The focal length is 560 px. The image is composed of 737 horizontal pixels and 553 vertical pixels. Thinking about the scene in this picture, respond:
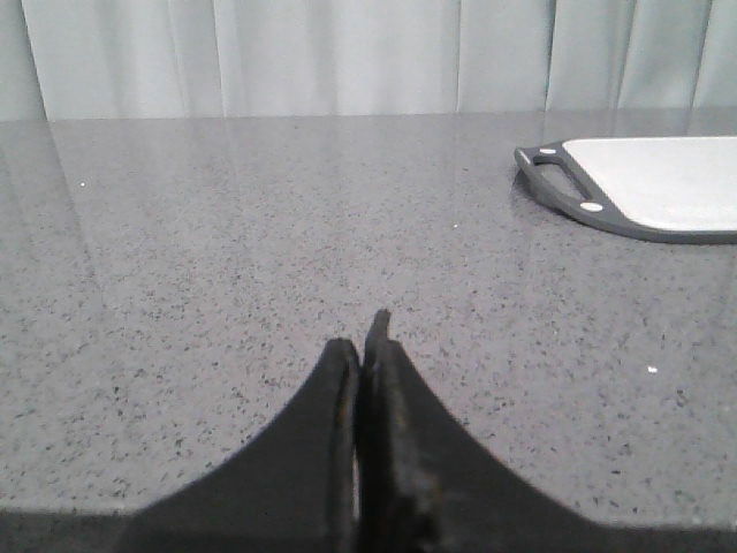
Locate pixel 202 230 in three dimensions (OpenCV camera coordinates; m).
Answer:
(-0.123, -0.015, 0.414)

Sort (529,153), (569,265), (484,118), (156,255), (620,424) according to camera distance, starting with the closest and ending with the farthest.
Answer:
(620,424) → (569,265) → (156,255) → (529,153) → (484,118)

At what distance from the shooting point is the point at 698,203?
41.1 centimetres

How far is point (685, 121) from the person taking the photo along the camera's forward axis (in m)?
0.667

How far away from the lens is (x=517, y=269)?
0.342 meters

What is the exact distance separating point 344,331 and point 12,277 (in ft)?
0.733

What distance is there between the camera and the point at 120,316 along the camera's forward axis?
0.307m

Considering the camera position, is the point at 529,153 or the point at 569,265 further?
the point at 529,153

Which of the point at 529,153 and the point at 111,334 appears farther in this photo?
the point at 529,153

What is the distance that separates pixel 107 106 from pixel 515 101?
1.818 ft

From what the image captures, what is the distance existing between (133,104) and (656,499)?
0.779 m

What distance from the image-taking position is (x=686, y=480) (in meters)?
0.195

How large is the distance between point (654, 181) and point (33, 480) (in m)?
0.452

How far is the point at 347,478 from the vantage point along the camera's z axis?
81 millimetres

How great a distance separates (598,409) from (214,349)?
17.4cm

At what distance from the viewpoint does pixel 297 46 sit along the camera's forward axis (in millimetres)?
738

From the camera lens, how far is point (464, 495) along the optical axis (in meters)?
0.064

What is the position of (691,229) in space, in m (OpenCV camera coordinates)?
(0.208, -0.014, 0.367)

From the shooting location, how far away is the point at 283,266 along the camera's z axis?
35.5cm

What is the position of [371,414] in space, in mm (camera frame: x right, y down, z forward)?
(0, 30, 104)

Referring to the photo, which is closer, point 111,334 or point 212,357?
point 212,357

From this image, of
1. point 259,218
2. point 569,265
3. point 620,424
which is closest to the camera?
point 620,424

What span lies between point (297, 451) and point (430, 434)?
0.77 inches
